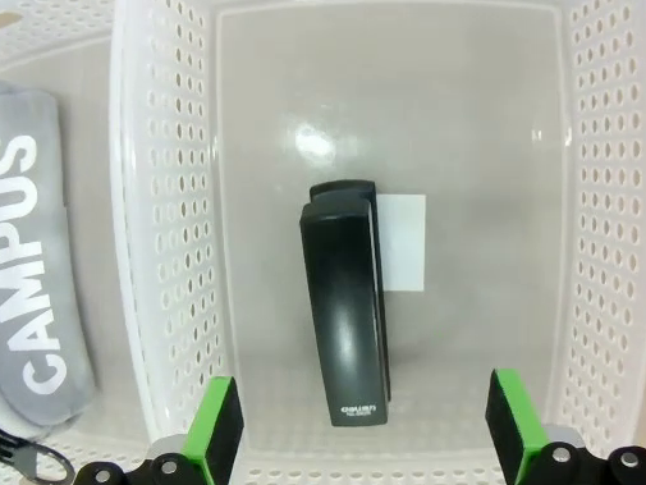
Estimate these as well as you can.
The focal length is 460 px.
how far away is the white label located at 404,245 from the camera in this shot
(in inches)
Depth: 9.3 in.
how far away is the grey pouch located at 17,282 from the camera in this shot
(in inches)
Depth: 8.8 in.
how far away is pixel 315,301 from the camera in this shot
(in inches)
Depth: 7.6 in.
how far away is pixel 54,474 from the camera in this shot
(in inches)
Depth: 8.7 in.
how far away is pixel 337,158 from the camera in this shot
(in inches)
Depth: 9.2 in.
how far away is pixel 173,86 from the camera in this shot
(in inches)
Depth: 7.6 in.
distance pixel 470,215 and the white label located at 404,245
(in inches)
Looks like 1.5 in.
